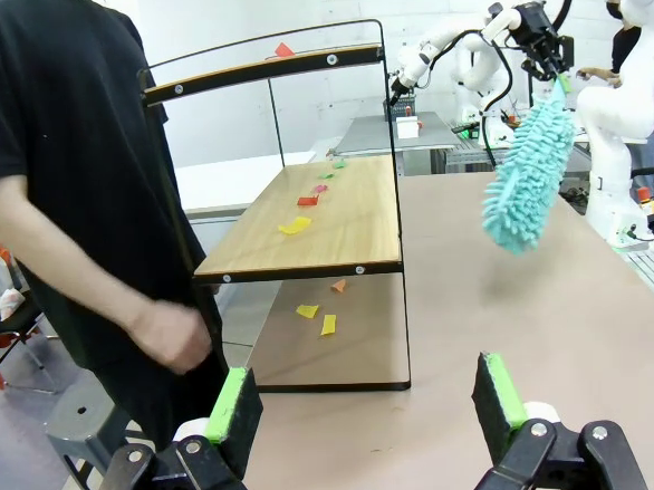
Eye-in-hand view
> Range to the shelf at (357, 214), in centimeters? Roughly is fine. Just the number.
46
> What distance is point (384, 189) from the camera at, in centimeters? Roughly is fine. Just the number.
53
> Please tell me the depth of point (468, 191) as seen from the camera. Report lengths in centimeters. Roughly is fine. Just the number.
95
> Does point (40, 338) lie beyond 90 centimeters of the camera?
Yes
